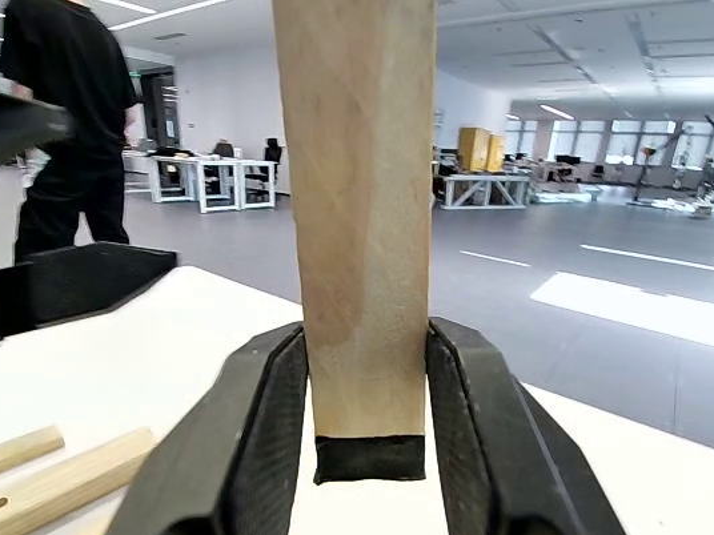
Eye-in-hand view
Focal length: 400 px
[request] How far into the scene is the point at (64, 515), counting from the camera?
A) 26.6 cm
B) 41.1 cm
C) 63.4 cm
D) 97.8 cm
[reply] A
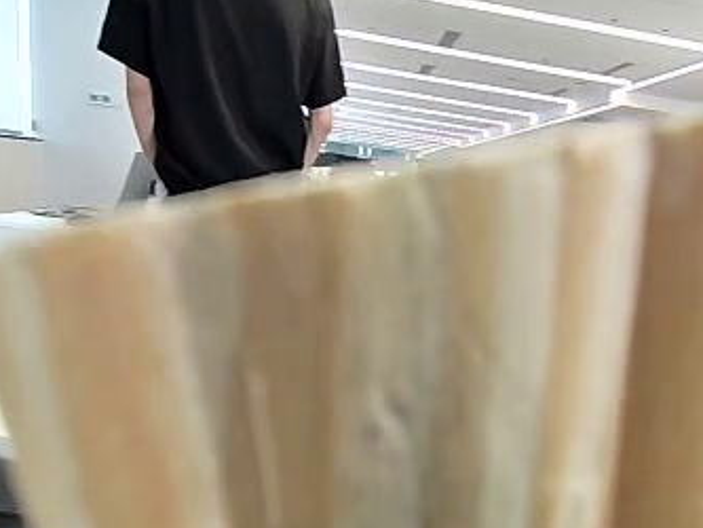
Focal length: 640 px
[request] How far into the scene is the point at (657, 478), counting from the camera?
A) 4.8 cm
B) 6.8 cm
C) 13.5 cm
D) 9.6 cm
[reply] A
